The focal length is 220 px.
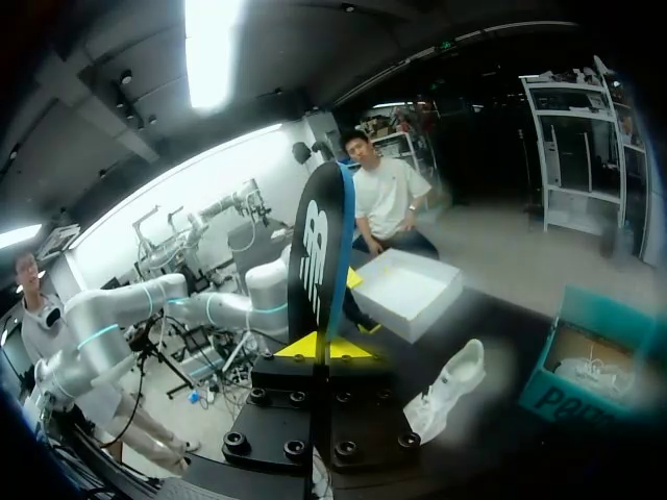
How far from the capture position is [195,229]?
49.95 inches

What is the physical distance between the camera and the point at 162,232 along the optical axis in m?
3.703

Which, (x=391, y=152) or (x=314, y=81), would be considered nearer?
(x=391, y=152)

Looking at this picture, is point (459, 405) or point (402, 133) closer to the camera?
point (459, 405)

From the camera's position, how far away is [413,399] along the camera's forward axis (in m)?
0.424

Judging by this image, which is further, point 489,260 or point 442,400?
point 489,260

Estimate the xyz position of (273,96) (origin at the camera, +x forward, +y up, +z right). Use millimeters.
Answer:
(4079, 3635, -1232)

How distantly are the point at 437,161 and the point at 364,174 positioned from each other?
240.7 centimetres

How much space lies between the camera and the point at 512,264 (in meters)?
1.617

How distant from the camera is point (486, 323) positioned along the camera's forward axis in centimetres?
51.5

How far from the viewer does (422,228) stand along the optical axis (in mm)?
3054

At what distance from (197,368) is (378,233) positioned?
2010 mm

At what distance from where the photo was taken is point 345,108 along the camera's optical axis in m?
4.612

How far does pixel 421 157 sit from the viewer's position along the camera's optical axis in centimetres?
305.3

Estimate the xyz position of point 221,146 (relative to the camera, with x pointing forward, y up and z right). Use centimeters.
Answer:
(386.2, 223.0, -220.5)

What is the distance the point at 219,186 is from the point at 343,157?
2.896 m

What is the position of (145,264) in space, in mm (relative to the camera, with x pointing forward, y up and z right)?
(1382, -96, -1515)

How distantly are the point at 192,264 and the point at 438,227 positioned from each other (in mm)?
4035

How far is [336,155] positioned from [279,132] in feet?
4.738

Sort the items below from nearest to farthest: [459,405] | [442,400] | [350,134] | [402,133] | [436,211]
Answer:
1. [442,400]
2. [459,405]
3. [350,134]
4. [402,133]
5. [436,211]

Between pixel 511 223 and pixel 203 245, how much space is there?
17.892 feet

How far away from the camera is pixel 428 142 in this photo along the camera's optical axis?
2.882 metres

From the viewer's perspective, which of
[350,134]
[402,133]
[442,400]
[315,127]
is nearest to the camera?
[442,400]
